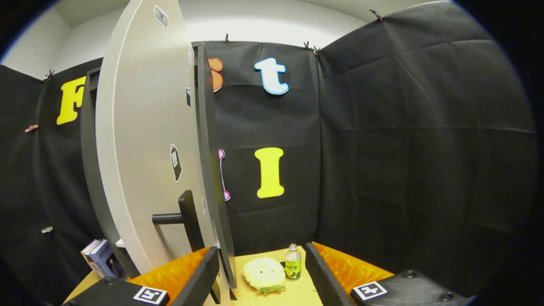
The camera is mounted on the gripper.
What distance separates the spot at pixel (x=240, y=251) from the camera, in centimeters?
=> 105.6
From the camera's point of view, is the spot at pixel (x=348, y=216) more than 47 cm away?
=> yep
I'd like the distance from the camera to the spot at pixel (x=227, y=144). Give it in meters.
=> 1.023
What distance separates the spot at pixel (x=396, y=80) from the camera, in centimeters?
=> 69.4
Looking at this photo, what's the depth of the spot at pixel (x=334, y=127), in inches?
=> 43.6
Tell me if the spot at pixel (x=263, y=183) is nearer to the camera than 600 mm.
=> nope
